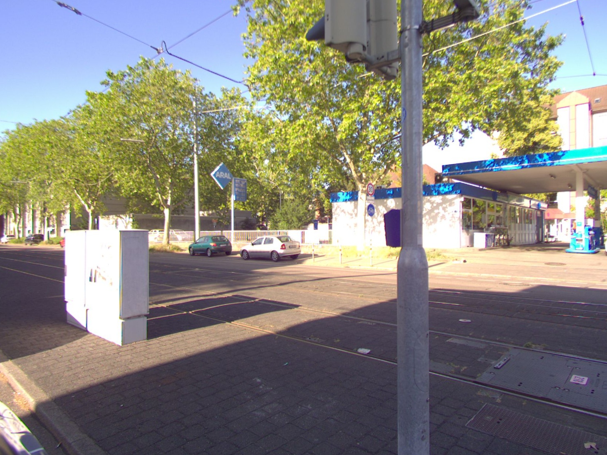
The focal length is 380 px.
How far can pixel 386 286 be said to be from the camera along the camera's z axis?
9.63m

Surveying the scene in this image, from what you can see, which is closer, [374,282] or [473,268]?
[374,282]

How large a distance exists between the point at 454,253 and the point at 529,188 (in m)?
13.1

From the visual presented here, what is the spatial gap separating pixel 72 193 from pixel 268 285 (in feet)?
172

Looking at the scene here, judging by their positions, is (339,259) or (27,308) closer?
(27,308)

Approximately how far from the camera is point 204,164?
3569cm

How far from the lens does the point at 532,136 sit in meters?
50.6

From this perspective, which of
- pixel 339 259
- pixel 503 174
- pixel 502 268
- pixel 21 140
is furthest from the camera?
pixel 21 140

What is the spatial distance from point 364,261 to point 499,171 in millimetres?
9232

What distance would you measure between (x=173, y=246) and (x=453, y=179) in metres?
22.1

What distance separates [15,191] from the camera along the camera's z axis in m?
60.3

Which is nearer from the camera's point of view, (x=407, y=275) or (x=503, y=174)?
(x=407, y=275)

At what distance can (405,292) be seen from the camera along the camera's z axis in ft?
28.7

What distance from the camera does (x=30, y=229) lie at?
78.9 metres

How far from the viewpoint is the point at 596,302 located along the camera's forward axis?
721 cm

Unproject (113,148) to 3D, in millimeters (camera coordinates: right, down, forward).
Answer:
(-16239, -6578, 33124)

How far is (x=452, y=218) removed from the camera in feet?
75.0

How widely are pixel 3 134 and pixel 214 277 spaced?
224 feet

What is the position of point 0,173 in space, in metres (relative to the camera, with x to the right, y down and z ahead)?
(-46.41, -8.14, 59.70)

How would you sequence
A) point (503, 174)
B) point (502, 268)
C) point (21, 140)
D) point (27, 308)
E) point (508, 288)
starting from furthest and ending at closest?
point (21, 140) → point (503, 174) → point (502, 268) → point (508, 288) → point (27, 308)

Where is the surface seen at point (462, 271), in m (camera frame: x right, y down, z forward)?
(6.28, 1.67, 15.04)

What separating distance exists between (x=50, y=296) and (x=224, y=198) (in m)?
48.9

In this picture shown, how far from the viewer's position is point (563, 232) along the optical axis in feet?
155
